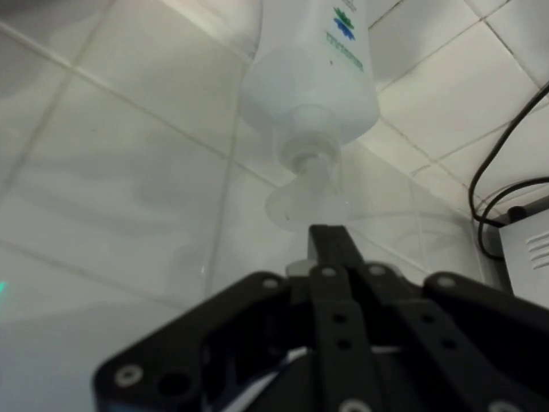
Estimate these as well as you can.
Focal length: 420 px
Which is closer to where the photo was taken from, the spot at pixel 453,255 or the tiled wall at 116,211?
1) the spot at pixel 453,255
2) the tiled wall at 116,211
2)
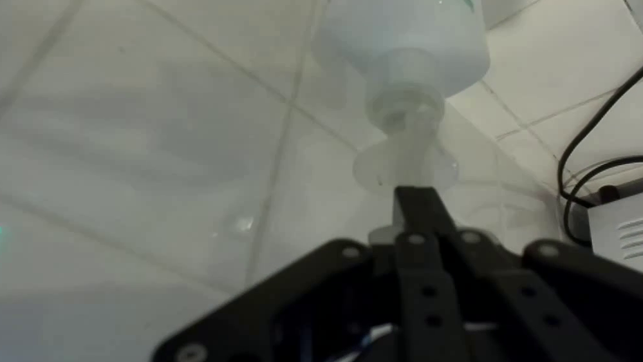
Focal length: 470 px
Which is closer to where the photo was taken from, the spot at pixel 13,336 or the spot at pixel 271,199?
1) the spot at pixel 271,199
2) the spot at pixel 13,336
2)
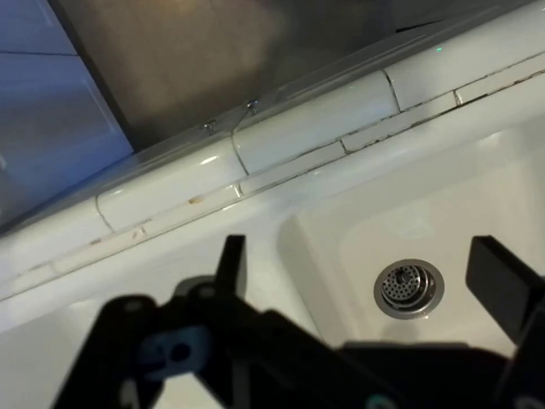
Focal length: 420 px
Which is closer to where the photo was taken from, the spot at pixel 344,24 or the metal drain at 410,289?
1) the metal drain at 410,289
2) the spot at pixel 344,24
1)
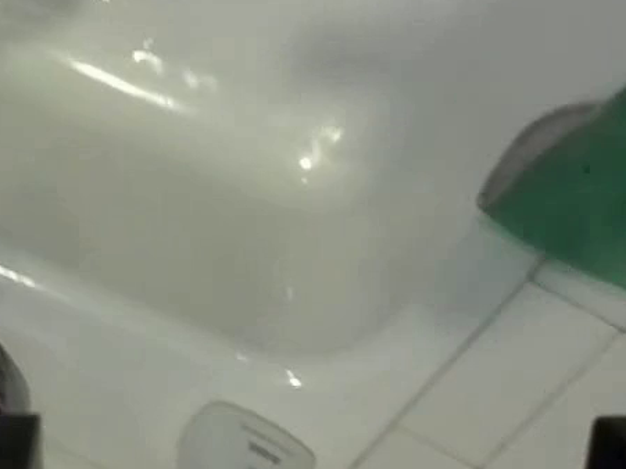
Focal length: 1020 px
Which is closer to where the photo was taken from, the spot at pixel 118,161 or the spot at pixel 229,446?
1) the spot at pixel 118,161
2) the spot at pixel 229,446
2)
